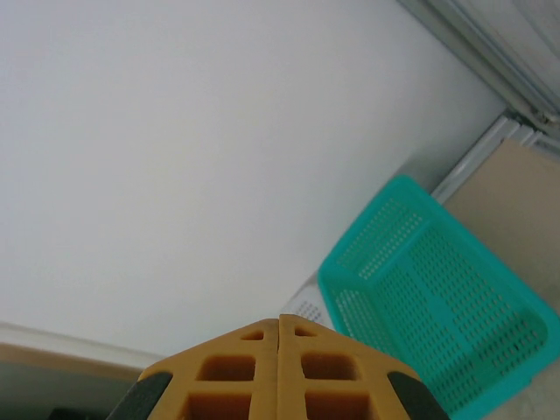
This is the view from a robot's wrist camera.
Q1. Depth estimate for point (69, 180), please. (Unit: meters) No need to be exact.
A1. 0.55 meters.

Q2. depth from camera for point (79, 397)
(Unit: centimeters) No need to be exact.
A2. 304 centimeters.

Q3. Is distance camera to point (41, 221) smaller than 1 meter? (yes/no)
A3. Yes.

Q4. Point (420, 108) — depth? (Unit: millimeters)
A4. 614 millimeters.

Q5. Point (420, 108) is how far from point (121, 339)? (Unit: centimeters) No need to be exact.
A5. 80 centimeters.

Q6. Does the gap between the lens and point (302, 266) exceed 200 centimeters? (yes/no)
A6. No.

